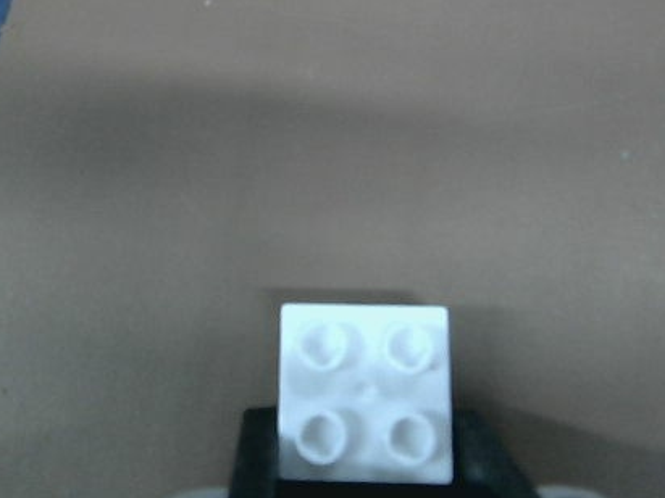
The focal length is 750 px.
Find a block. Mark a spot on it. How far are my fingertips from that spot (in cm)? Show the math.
Where the fingertips would meet: pixel (371, 449), depth ≈ 16.0 cm
Block: pixel (365, 411), depth ≈ 14.2 cm
Forward = object depth − fingertip depth = 14.2 − 16.0 = -1.8 cm
Right of the fingertips ≈ -0.3 cm
Down from the fingertips ≈ -1.4 cm
Distance = √(forward² + right² + down²) = √((-1.8)² + (-0.3)² + (-1.4)²) = 2.3 cm
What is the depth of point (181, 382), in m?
0.164
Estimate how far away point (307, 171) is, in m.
0.174
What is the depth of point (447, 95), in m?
0.178
